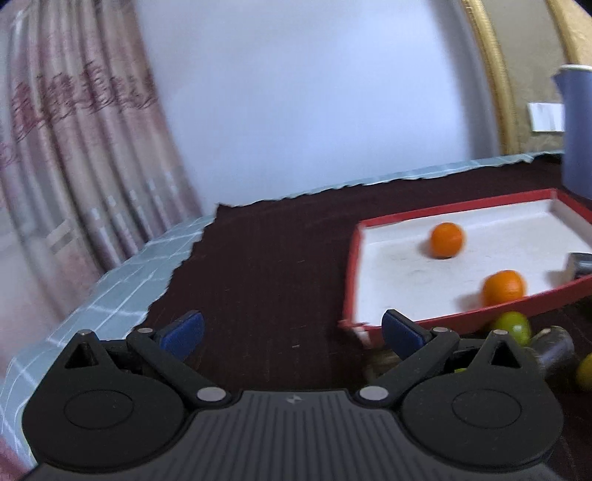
The green fruit @ 513,326 is at a depth of 5.6 inches.
The Euclidean distance from the green fruit @ 513,326 to the dark cloth @ 266,266 measures 12.6 inches.
The dark cloth @ 266,266 lies at roughly 15.6 inches from the camera.
